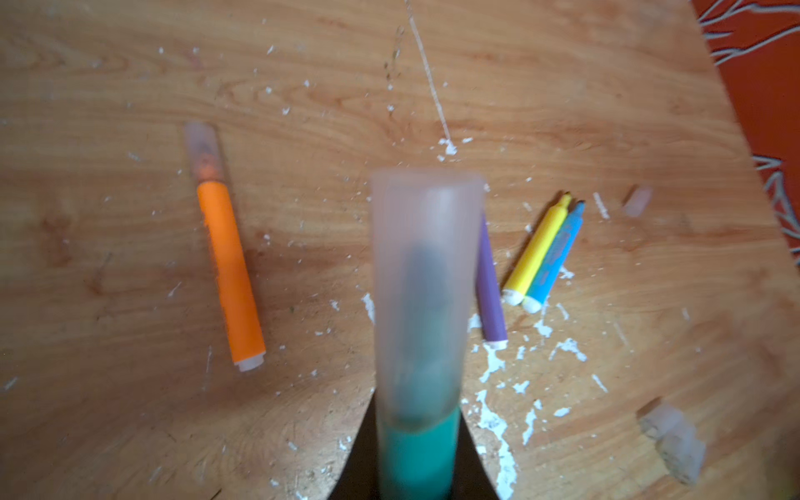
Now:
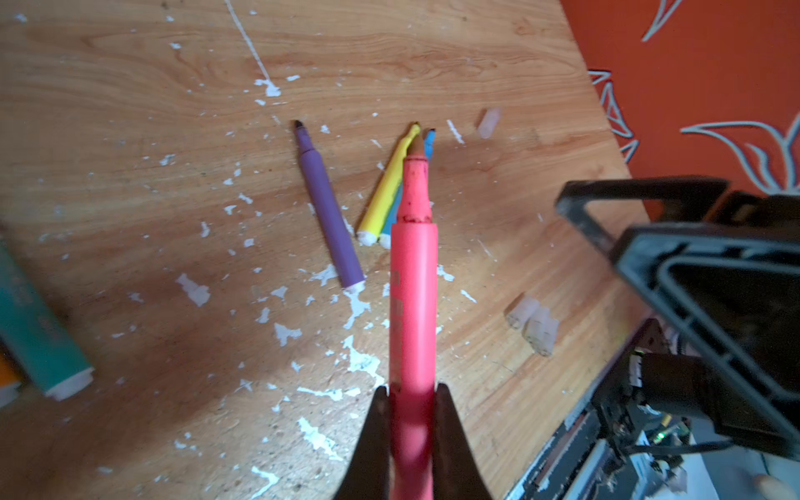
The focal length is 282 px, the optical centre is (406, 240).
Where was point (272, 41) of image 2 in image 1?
[456, 108]
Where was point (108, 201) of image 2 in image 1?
[331, 223]
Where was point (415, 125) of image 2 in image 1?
[566, 194]
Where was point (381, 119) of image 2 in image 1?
[533, 184]
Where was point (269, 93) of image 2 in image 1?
[448, 151]
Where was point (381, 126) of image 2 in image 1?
[533, 191]
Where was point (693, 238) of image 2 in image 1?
moved
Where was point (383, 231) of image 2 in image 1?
[527, 294]
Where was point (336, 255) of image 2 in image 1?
[483, 307]
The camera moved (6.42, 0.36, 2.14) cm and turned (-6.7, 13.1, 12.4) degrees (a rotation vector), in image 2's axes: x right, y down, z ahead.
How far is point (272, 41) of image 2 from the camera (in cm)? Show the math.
Same point in image 1: (456, 108)
Lens distortion: small, but non-square pixels can throw off triangulation
Depth by eye ≈ 21.6 cm
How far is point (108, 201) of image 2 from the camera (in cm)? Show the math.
Same point in image 1: (331, 223)
Lens distortion: small
With the camera's turn undone = (331, 223) rotated by (6.7, -13.1, -12.4) degrees = (249, 212)
Parallax in x = 249 - 108 = 141 px
Pixels from centre = 249 - 406 = -157 px
Depth = (focal length · move right - pixels from centre · move ahead) / parallax = (282 · 6.42 - (-157) · 2.14) / 141 = (1810.44 - (-335.98)) / 141 = 2146.42 / 141 = 15.2 cm
